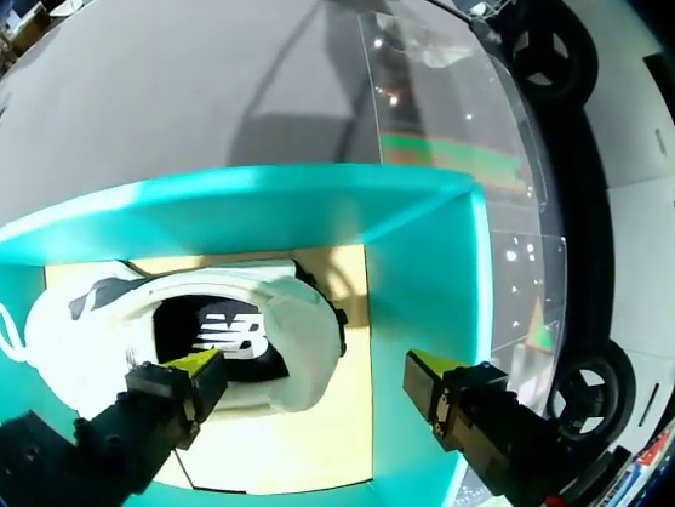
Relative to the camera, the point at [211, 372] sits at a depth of 8.2cm.
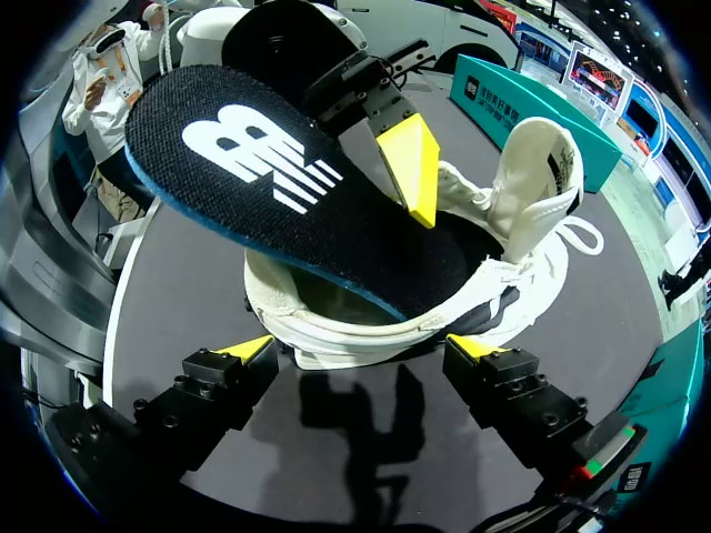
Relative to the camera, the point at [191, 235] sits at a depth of 24.6cm.
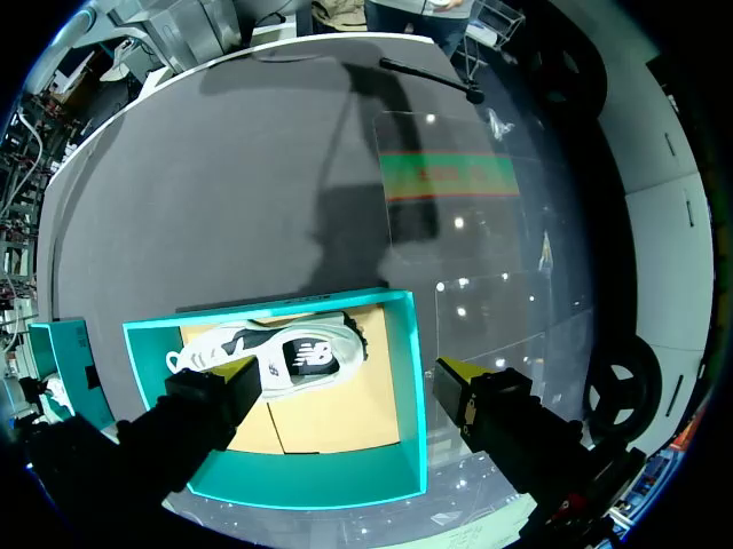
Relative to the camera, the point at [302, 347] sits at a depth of 30.5cm.
